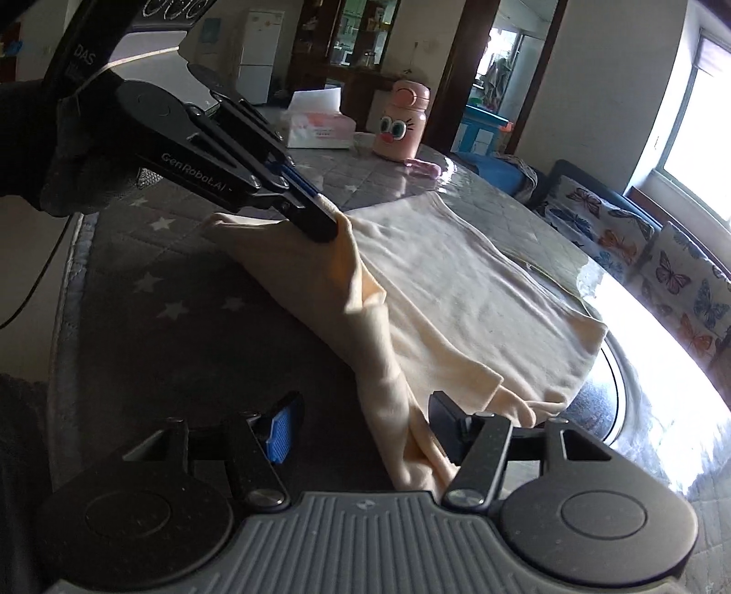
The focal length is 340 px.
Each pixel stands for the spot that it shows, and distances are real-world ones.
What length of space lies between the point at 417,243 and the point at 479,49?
9.203 feet

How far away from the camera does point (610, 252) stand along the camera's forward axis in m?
1.319

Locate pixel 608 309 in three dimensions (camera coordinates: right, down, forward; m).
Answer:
(0.328, -0.009, 0.373)

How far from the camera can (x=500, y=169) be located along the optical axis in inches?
56.61

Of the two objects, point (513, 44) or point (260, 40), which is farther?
point (260, 40)

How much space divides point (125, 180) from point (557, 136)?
7.390 ft

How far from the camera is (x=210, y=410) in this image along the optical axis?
0.166 m

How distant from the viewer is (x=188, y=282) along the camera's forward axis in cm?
23.1

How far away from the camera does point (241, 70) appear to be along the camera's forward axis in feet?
10.910

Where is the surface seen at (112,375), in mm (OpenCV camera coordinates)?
(-151, 35, 159)

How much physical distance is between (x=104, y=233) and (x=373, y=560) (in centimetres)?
34.7

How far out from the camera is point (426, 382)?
0.207 m

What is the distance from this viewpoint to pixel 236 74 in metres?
3.371

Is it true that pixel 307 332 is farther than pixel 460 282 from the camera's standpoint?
No

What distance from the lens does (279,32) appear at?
3241 mm

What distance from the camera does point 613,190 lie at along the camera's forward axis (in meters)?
1.455

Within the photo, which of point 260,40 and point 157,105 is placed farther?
point 260,40

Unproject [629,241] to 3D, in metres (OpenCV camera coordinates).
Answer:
(1.307, -0.374, 1.273)

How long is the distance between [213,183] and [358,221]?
21.2cm

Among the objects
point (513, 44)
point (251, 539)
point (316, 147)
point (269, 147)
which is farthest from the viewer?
point (513, 44)

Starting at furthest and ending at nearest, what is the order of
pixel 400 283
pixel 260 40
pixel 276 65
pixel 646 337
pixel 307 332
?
pixel 276 65 → pixel 260 40 → pixel 646 337 → pixel 400 283 → pixel 307 332

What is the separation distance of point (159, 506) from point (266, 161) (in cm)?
19.3

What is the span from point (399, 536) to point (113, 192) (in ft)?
0.617
